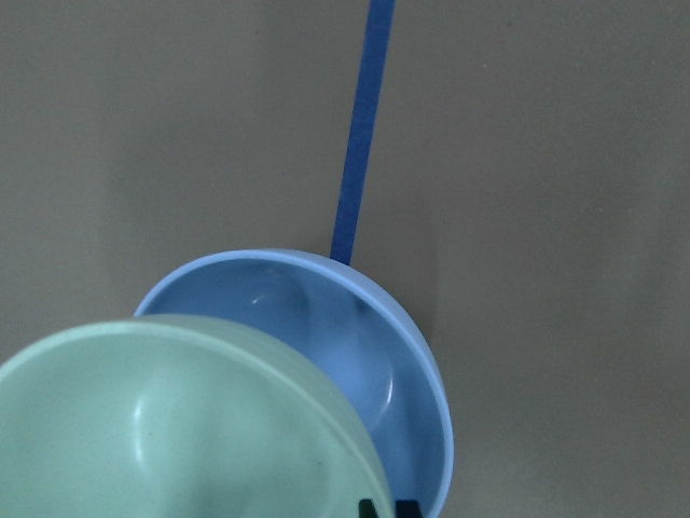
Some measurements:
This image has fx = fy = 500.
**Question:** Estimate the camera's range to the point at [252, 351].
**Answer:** 163 mm

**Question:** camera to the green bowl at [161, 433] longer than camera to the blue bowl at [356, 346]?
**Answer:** no

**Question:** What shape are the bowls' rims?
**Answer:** Round, with smooth curved edges

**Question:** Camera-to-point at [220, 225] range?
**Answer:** 236 mm

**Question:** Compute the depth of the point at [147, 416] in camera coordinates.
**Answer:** 185 mm

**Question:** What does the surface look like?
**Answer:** It is a plain, grey-brown surface with a dark blue stripe running across it.

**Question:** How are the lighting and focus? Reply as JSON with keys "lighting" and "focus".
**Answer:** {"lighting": "dim", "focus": "slightly soft"}

